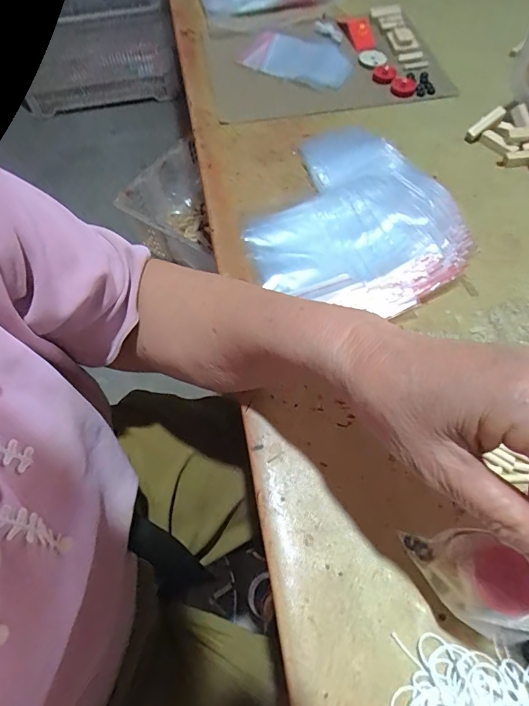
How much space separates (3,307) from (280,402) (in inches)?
7.57

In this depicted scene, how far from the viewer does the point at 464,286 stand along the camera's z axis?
1.242 ft

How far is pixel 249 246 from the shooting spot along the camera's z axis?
1.316 feet

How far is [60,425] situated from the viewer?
0.962 ft

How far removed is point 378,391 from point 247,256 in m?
0.24

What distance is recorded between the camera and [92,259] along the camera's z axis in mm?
300

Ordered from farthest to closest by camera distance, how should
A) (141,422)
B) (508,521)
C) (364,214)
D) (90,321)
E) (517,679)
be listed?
(141,422), (364,214), (90,321), (517,679), (508,521)

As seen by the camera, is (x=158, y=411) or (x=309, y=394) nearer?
(x=309, y=394)

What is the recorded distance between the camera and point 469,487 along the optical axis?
17.6cm

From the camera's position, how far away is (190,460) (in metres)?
0.44

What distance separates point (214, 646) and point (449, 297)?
0.39m

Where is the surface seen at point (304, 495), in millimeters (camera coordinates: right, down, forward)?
(27, 96, 292)

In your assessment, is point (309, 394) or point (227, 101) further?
point (227, 101)

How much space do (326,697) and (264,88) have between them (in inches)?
22.80

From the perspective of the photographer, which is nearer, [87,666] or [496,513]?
[496,513]

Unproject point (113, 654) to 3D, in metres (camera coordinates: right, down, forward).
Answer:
(-0.122, 0.244, 0.350)

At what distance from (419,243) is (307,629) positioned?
12.31 inches

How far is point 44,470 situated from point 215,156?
1.122 ft

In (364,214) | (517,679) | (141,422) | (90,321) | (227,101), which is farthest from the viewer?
(227,101)

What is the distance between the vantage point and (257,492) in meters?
0.30

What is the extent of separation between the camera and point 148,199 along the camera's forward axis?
105.6 cm

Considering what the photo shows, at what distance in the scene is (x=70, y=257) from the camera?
0.29 meters

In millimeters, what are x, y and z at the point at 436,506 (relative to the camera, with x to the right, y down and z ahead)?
(115, 103, 290)
